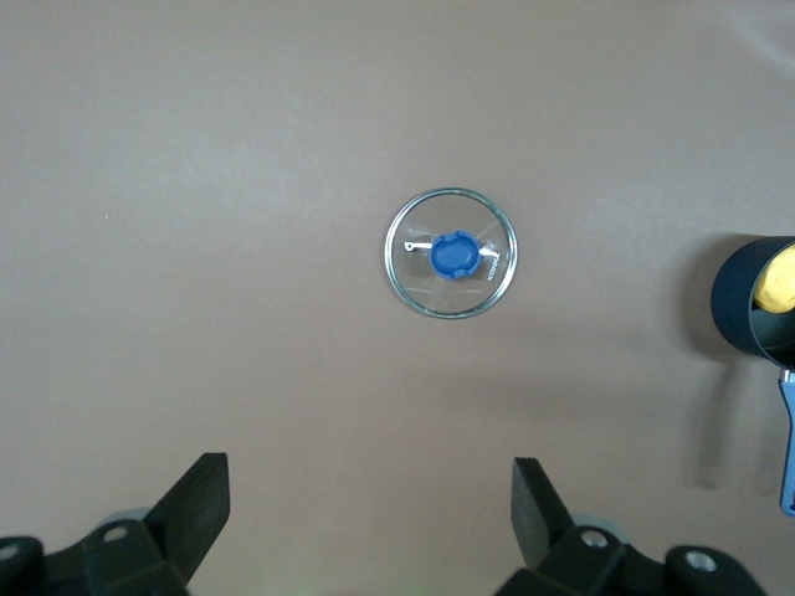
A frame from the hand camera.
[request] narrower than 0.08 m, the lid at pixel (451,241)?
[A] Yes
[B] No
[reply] B
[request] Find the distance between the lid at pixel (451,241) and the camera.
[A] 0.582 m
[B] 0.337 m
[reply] A
